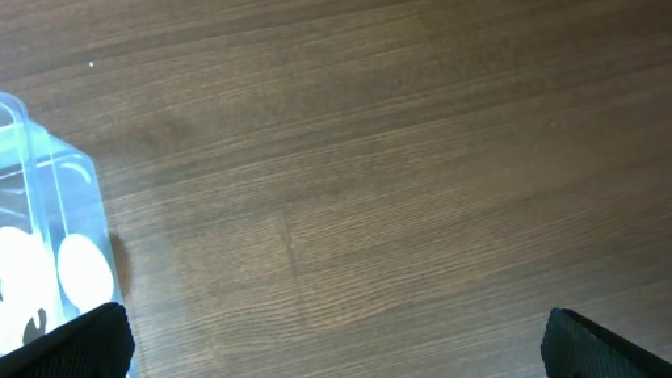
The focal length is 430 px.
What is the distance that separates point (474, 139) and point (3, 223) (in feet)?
1.312

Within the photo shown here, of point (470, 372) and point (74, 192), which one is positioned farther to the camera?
point (74, 192)

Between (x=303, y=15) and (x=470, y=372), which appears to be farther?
(x=303, y=15)

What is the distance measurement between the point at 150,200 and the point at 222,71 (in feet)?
0.420

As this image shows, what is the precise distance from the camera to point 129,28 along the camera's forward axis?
1.263ft

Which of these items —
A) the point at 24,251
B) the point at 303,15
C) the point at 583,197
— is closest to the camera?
the point at 24,251

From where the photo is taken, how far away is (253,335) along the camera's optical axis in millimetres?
333

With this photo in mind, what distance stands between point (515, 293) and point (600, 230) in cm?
8.9

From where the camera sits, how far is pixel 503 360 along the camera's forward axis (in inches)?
12.94

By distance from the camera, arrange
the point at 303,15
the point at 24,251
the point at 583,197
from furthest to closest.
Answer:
the point at 303,15
the point at 583,197
the point at 24,251

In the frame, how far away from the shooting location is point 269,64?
377mm

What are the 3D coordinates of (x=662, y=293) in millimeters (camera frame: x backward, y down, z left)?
(-337, 82, -258)

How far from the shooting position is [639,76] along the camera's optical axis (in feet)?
1.221

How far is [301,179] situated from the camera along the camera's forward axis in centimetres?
35.7

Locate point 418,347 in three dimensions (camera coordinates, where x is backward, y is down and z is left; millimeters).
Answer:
(-331, 121, -63)

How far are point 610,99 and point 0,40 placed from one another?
21.86 inches

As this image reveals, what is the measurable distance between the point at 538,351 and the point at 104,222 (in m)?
0.359

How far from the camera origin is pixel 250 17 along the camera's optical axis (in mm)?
386

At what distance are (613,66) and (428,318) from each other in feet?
0.912

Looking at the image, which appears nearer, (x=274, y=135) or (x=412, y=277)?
(x=412, y=277)

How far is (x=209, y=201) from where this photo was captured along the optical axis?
35.3 cm

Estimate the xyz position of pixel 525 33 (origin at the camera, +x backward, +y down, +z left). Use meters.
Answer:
(-0.381, -0.142, -0.173)

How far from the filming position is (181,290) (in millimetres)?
340
